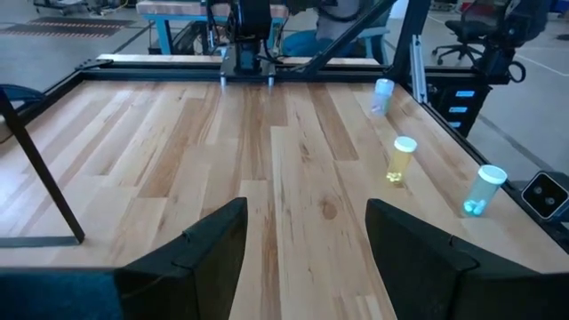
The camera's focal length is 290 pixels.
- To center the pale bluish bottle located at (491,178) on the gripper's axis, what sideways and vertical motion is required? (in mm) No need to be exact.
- Right: 218mm, down: 70mm.
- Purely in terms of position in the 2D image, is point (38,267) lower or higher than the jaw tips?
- Lower.
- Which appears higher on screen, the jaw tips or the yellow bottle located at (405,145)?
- The yellow bottle located at (405,145).
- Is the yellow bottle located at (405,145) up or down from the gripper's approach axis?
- Down.
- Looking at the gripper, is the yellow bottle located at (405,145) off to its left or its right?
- Right.
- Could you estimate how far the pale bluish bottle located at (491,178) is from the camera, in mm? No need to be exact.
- 318mm.
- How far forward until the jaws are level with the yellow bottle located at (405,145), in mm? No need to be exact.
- 254mm.
